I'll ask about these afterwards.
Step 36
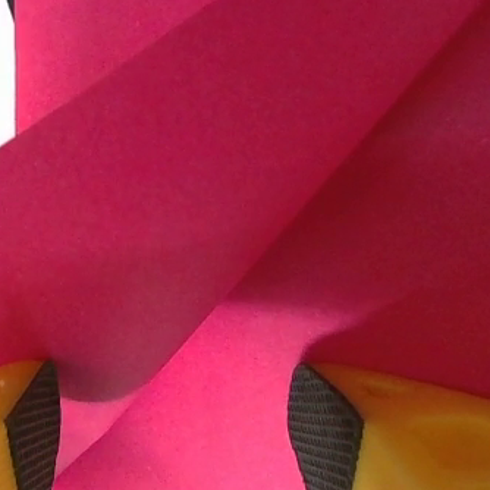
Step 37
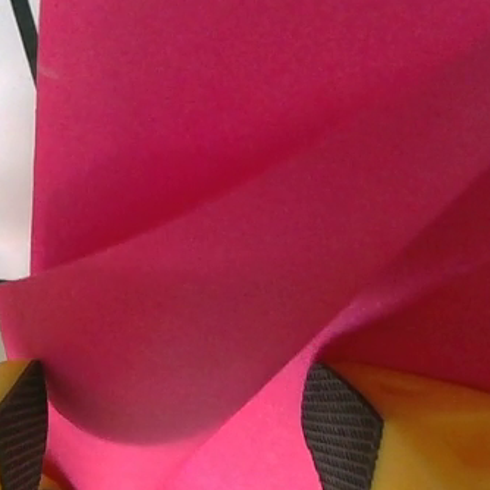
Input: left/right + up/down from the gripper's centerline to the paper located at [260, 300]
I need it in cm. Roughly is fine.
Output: right: 1, up: 2
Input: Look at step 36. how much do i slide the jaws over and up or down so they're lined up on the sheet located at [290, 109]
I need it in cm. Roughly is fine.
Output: right: 1, up: 5
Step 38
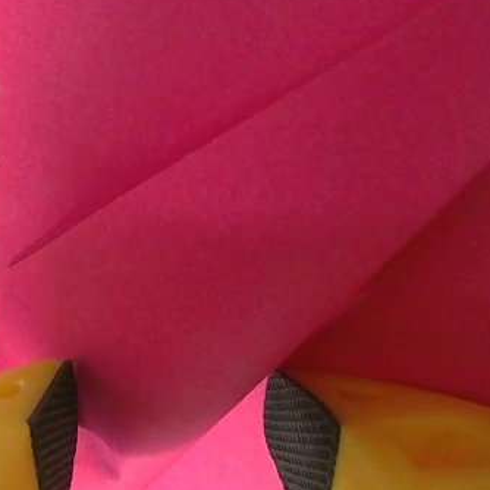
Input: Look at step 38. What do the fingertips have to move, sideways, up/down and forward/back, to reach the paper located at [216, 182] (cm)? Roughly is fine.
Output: right: 0, up: 4, back: 0
